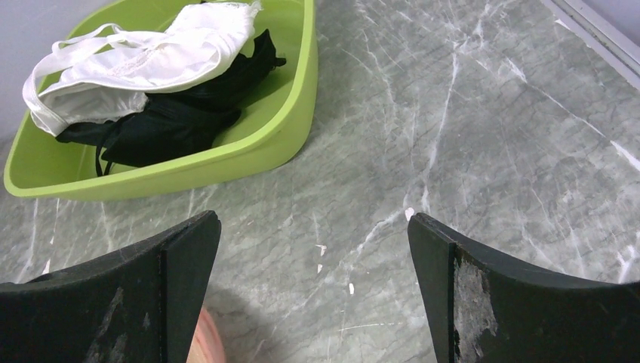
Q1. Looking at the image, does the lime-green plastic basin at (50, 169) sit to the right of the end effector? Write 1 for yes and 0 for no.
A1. 0

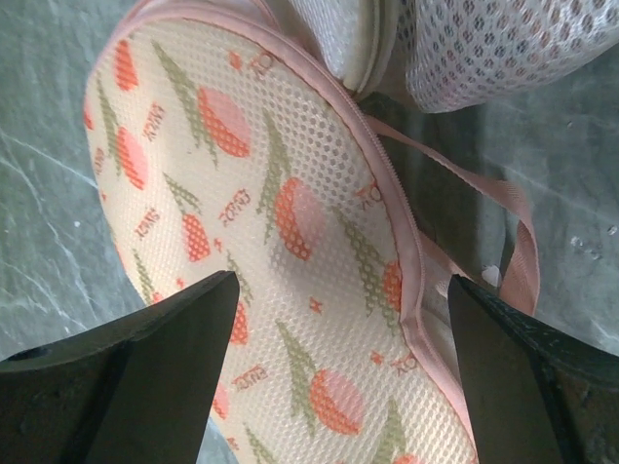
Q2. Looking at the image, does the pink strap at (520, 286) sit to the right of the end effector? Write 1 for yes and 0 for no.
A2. 1

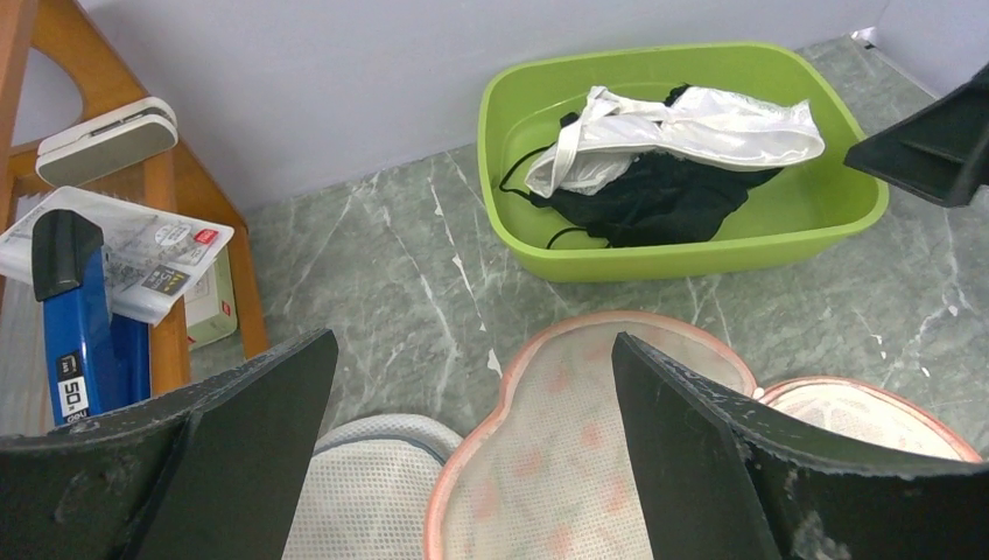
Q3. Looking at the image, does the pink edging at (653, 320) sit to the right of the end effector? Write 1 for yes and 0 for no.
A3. 1

